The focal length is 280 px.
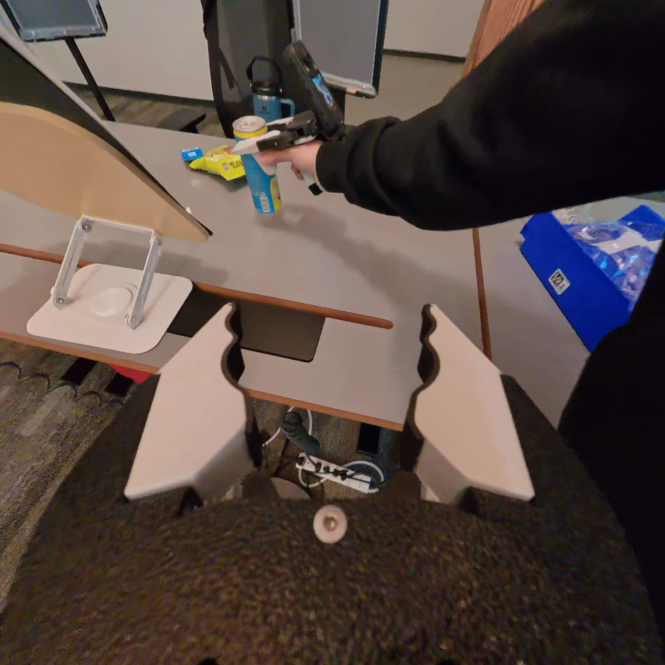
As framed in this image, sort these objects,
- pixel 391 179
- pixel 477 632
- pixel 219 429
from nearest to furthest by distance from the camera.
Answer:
pixel 477 632
pixel 219 429
pixel 391 179

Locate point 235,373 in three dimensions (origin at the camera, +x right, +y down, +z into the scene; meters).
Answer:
(-0.035, 0.015, 0.101)

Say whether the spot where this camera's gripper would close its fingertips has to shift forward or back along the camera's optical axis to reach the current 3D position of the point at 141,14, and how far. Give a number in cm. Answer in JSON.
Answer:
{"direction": "forward", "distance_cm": 228.8}

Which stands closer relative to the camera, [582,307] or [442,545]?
[442,545]

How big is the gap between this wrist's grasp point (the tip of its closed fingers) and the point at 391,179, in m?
0.248

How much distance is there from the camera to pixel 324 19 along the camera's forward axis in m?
0.627

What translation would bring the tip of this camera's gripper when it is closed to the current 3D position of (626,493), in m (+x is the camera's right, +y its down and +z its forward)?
(0.183, 0.114, 0.021)

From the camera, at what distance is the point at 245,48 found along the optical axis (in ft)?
3.107

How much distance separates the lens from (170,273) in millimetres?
539

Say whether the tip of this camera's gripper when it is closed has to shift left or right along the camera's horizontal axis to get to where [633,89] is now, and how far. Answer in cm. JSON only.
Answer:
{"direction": "right", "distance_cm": 18.4}

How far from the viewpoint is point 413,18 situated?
12.763ft

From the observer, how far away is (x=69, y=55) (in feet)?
9.186

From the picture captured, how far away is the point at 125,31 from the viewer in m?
2.556

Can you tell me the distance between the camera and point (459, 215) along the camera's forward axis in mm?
303

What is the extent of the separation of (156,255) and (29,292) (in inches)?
10.33

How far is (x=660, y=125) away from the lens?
174 mm

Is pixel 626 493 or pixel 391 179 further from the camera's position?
pixel 391 179

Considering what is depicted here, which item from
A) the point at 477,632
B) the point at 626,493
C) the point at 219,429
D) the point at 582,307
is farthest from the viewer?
the point at 582,307

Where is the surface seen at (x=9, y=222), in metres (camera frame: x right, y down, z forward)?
(-0.704, -0.240, 0.608)

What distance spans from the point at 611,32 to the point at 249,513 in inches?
11.81

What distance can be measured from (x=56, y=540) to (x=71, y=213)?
649mm

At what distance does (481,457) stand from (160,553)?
0.067m

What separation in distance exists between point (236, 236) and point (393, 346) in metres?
0.414

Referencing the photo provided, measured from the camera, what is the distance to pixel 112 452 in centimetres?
6.6

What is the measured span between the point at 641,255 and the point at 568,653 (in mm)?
571

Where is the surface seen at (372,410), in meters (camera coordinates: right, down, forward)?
(0.058, 0.112, 0.403)

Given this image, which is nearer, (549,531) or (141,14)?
(549,531)
